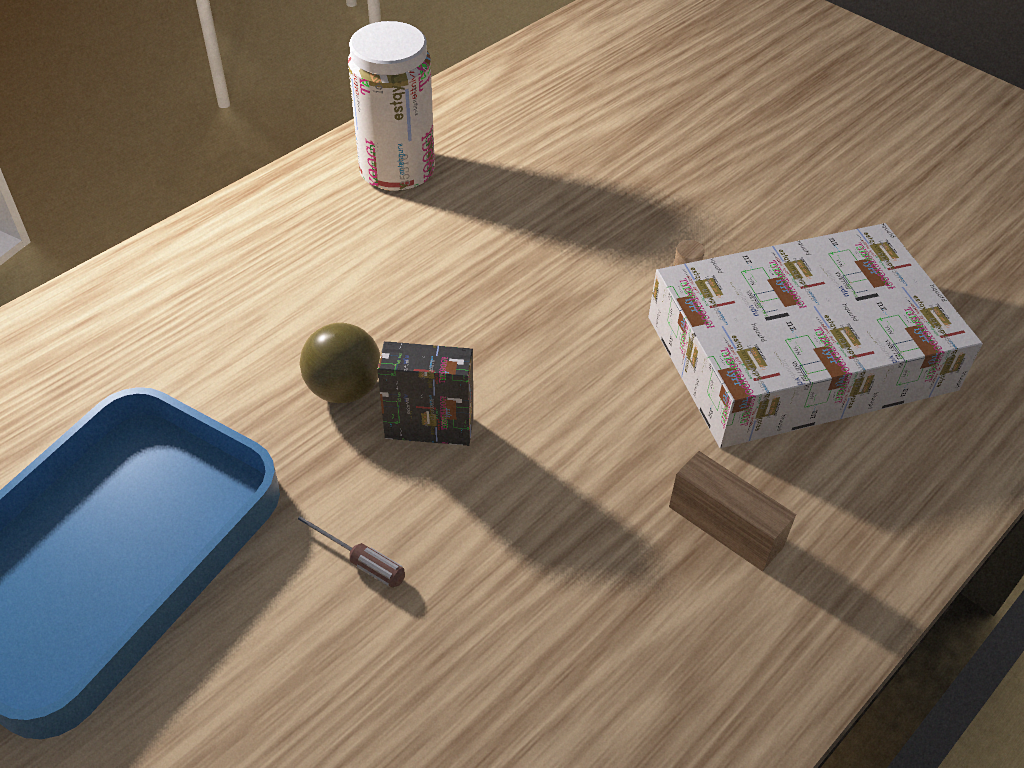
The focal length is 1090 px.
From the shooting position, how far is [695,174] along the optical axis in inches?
44.38

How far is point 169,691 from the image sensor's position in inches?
29.25

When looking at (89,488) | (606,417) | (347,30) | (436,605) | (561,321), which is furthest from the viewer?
(347,30)

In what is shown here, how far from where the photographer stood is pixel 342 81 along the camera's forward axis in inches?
105.81

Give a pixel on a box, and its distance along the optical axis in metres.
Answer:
[426, 392], 0.841 metres

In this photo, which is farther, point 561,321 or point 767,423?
point 561,321

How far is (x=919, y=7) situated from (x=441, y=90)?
572 mm

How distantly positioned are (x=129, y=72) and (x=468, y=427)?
2193mm

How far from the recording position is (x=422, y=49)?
3.284 feet

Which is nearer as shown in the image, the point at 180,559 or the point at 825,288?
the point at 180,559

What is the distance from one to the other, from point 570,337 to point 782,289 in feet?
0.61

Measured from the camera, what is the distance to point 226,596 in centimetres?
79.2

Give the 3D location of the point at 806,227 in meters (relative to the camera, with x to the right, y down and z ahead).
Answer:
(0.291, -0.155, 1.076)

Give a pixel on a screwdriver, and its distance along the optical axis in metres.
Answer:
(368, 560), 0.795 metres

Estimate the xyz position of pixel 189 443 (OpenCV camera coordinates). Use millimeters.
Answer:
(-260, 48, 879)

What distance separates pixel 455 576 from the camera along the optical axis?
31.77 inches

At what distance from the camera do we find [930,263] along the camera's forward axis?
1.04 metres

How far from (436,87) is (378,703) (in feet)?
2.39

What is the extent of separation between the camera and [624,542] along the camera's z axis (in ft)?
2.72
